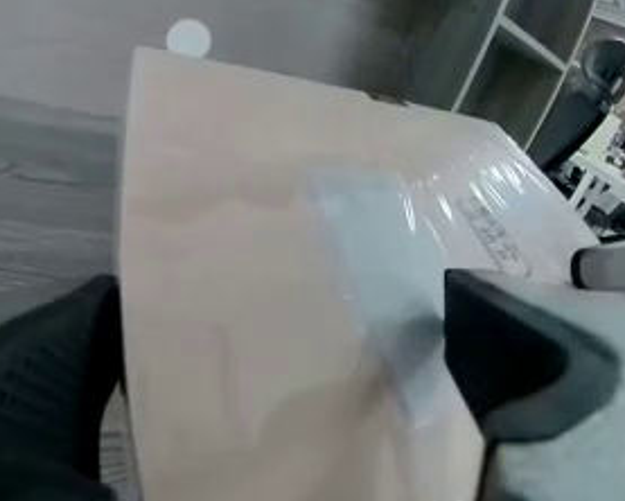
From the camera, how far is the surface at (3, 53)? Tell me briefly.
The surface at (3, 53) sits 232mm from the camera.

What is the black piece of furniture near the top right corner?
Chair

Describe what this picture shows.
A gripper holds a pale box with shiny clear tape on it, above a grey wood-look surface, with shelving and furniture in the background.

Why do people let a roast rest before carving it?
Resting helps the meat keep its juices when it is cut.

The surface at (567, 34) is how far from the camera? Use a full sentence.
The range from the camera to the surface at (567, 34) is 420mm.

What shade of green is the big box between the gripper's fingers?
Beige

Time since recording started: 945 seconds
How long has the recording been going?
The recording has been going for 945 seconds.

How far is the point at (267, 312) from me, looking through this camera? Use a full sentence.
From where the picture was taken, the point at (267, 312) is about 90mm away.

